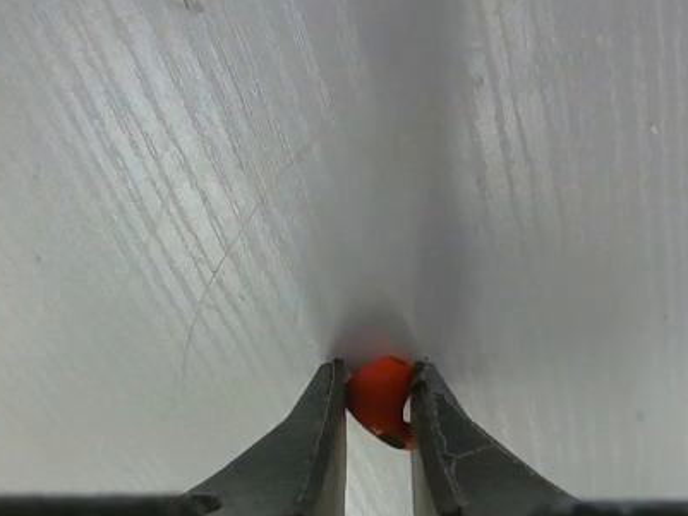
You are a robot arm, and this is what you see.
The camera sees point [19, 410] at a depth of 6.2 inches.
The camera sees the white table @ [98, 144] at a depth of 5.0 inches.
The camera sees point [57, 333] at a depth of 5.8 inches.
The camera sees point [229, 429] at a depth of 6.2 inches.
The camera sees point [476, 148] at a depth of 4.9 inches.
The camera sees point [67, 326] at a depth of 5.7 inches.
